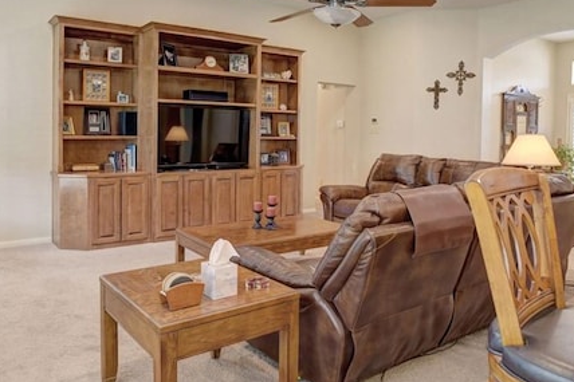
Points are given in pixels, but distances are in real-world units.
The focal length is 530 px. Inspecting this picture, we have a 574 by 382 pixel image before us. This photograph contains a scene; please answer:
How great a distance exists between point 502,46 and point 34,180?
6.11m

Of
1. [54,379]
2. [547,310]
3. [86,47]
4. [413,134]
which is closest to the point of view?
[547,310]

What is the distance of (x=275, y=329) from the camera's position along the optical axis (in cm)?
210

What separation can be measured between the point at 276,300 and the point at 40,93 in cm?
462

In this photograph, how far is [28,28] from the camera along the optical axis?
218 inches

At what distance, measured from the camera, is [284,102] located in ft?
24.7

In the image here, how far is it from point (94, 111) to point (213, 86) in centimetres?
156

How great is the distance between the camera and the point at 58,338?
3.05 m

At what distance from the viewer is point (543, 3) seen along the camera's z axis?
6.72m

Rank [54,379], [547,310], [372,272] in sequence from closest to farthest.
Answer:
[547,310] < [372,272] < [54,379]

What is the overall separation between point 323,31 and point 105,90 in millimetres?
3459

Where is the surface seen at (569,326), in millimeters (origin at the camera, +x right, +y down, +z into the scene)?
(716, 344, 1320)

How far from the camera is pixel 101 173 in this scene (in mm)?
5592

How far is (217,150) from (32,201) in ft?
7.04

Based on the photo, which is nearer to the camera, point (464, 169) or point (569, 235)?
point (569, 235)

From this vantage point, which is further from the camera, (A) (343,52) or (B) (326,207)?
(A) (343,52)

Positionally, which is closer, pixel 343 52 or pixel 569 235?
pixel 569 235

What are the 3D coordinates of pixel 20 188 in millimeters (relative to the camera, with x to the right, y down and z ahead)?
(-2803, -25, 5616)

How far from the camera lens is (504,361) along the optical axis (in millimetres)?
1234

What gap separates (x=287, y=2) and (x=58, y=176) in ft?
12.4

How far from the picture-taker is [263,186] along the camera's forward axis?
22.3 feet

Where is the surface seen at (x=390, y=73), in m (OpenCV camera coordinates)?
(1.55, -1.75, 7.92)

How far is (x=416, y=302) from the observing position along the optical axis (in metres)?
2.39
